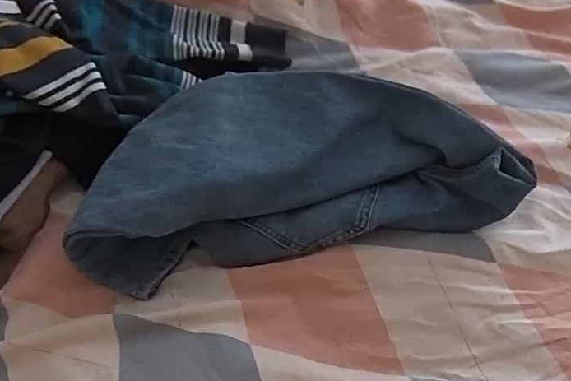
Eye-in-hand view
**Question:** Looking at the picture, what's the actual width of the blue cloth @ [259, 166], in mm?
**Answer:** approximately 186 millimetres

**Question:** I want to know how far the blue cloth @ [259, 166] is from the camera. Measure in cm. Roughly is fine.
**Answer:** approximately 55 centimetres

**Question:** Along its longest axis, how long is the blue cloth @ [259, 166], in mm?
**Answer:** approximately 395 millimetres

